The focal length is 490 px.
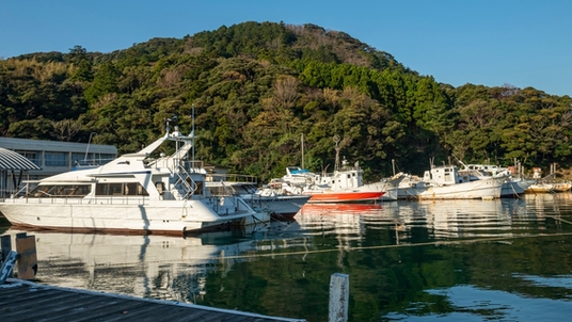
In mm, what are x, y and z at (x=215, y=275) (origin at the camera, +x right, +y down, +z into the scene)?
(-1777, 2867, 12170)

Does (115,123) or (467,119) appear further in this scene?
(467,119)

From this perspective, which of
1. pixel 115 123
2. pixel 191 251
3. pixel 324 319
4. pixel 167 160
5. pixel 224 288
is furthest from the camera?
pixel 115 123

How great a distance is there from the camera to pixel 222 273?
12.4 meters

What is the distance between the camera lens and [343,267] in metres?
12.9

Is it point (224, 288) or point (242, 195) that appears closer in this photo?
point (224, 288)

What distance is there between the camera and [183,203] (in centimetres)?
1991

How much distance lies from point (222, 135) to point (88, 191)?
3287cm

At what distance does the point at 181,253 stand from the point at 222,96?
4550 cm

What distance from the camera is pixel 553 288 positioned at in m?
10.3

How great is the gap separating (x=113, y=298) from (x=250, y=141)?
47.6 metres

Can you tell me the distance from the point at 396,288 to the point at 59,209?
17.0 m

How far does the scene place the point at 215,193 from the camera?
2477 centimetres

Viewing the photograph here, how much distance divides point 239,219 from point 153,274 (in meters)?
9.52

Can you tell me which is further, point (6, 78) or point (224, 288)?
point (6, 78)

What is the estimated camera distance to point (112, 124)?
5535cm

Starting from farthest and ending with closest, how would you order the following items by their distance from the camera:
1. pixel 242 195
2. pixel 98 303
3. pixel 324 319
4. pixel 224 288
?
pixel 242 195 > pixel 224 288 > pixel 324 319 > pixel 98 303

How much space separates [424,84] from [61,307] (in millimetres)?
67931

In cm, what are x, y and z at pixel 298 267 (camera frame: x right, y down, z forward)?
(32, 283, 1301)

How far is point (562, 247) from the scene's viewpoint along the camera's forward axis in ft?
50.1

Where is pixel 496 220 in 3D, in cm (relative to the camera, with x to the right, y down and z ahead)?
(1038, 292, 2423)

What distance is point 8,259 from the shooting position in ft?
25.8

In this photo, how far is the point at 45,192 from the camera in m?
23.1
